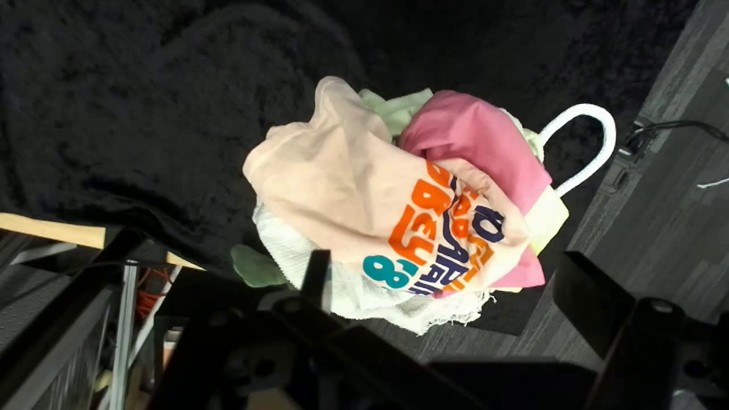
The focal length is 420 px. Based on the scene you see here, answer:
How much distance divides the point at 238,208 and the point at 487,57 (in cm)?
36.3

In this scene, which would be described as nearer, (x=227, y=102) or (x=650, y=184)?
(x=227, y=102)

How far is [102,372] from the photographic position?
151.7cm

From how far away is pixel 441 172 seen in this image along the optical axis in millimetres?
439

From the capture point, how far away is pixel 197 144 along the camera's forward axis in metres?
0.505

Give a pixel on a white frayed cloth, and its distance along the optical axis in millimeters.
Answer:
[398, 310], 543 millimeters

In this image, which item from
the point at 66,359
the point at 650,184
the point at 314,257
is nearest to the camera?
the point at 314,257

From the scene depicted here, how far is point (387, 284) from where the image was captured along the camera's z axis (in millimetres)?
458

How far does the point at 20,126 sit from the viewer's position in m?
0.477

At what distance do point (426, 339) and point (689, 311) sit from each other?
122.5 centimetres

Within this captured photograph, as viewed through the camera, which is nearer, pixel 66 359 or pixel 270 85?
pixel 270 85

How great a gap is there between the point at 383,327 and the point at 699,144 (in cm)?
141.8

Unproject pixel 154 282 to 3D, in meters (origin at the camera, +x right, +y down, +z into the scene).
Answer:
(-0.728, 0.260, 1.439)

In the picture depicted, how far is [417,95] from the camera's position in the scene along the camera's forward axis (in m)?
0.499

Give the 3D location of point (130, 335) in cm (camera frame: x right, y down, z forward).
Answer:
(-81.7, 44.4, 145.1)

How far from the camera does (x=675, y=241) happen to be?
69.06 inches

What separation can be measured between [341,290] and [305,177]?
0.148 m

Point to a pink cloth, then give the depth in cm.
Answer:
[481,136], 44.5 cm

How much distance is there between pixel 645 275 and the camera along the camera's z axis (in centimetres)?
180.8
